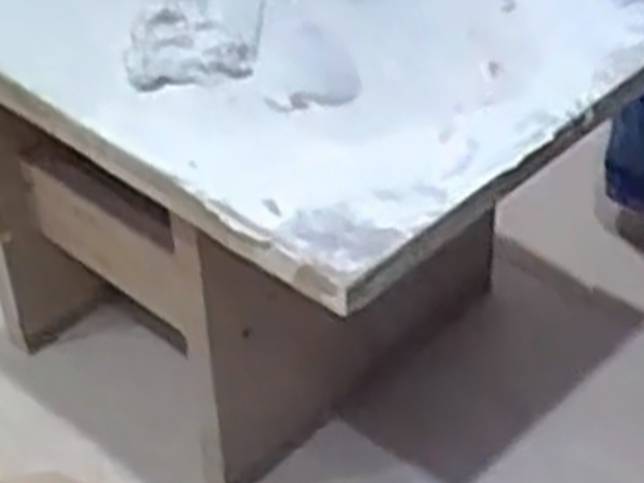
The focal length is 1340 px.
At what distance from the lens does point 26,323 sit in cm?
90.1

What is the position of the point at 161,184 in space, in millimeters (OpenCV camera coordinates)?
(-74, -26, 624)

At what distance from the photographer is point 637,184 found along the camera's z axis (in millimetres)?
946

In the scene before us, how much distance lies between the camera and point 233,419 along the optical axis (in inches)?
30.61

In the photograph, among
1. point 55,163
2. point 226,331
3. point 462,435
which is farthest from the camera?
point 462,435

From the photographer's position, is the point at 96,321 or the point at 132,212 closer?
the point at 132,212

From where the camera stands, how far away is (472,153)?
1.996 ft

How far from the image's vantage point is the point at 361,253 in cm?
55.9

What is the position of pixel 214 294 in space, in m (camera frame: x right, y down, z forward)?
(-0.055, 0.027, 0.684)

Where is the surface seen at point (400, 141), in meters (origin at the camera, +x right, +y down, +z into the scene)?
(0.038, -0.048, 0.656)

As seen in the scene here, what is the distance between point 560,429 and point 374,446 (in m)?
0.114

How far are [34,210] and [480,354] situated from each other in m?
0.300

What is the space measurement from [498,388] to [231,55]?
0.345m

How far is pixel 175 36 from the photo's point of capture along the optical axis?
0.665 metres

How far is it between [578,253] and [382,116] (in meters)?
0.369

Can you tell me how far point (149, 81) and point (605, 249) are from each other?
0.460m

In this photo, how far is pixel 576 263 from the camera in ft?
3.254

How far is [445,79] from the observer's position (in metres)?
0.675

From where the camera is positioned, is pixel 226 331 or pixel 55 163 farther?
pixel 55 163

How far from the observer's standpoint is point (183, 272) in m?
0.753

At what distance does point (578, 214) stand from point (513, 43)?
0.994ft

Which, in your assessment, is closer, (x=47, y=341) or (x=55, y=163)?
(x=55, y=163)

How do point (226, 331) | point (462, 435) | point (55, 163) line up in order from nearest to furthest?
point (226, 331) → point (55, 163) → point (462, 435)
